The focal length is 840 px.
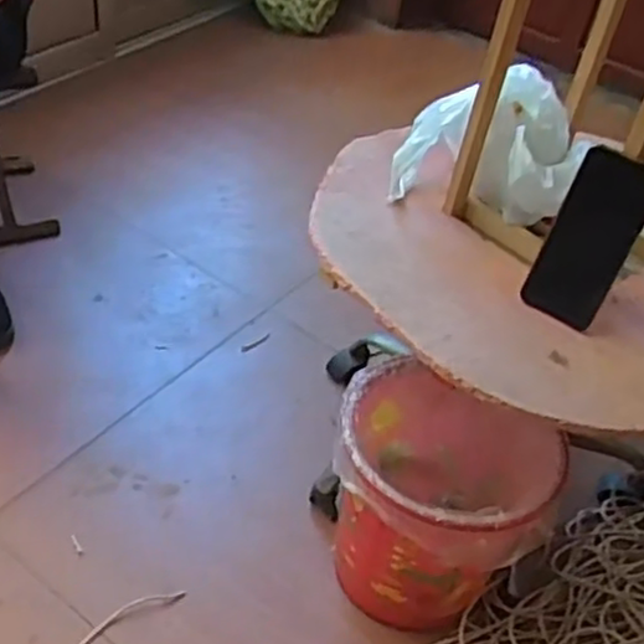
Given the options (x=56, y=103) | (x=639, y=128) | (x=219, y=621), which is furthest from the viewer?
(x=56, y=103)

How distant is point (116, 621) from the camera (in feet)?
3.158

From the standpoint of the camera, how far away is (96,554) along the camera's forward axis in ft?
3.348

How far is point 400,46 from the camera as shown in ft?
6.987

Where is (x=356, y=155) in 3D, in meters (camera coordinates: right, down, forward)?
(0.039, -0.192, 1.008)

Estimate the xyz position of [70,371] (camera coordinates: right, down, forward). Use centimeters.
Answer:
(-38.2, 7.6, 124.8)

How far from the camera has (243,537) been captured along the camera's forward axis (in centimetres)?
106.2

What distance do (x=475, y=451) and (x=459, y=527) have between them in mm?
205

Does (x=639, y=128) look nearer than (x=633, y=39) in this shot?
Yes

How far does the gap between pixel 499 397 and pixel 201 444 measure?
0.537 metres

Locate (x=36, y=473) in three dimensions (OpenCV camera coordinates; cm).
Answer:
(-39.0, 20.6, 110.9)

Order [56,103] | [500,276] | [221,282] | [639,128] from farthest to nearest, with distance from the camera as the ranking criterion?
1. [56,103]
2. [221,282]
3. [500,276]
4. [639,128]

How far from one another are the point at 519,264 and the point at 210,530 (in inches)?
20.29

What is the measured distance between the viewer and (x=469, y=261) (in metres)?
0.886

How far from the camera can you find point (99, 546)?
3.381 feet

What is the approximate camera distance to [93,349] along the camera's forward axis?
4.232 ft

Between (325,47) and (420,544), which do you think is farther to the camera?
(325,47)

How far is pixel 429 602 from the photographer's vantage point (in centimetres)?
96.4

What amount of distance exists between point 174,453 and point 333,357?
306mm

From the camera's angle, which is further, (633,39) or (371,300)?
(633,39)

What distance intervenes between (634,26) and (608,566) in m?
0.631

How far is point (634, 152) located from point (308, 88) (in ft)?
4.791

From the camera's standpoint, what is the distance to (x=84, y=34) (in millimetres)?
1812
